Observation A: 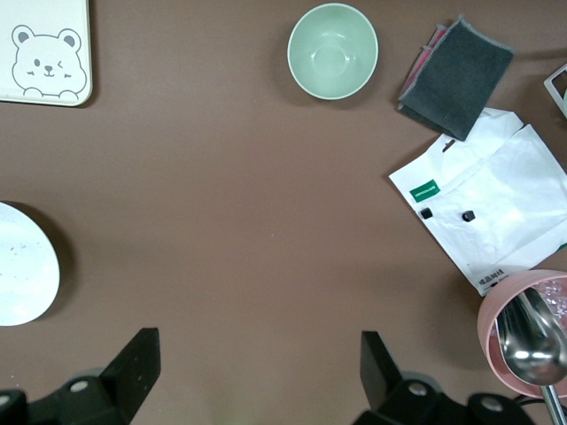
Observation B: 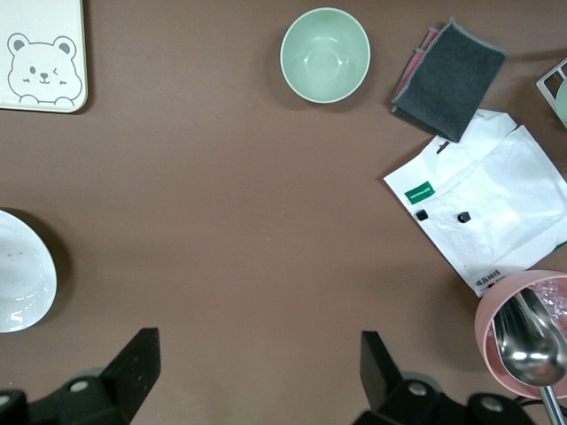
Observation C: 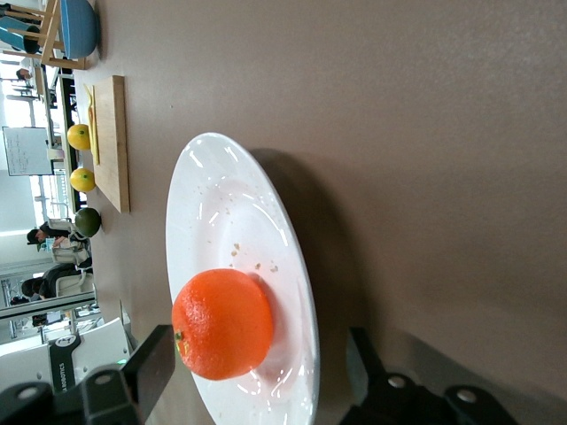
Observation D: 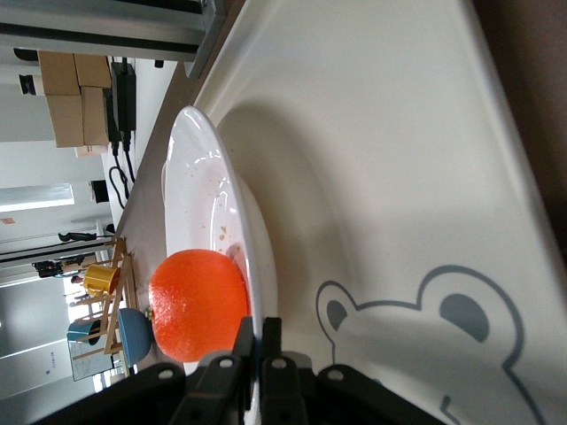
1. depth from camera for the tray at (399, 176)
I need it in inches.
5.1 inches
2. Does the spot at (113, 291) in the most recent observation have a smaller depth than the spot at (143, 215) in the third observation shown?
no
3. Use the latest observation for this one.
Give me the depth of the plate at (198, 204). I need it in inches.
11.2 inches
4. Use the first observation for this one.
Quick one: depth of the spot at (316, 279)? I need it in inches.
23.0 inches
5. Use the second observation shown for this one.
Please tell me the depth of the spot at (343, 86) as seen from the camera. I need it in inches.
19.5 inches
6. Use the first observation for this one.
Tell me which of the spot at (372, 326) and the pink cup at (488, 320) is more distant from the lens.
the spot at (372, 326)
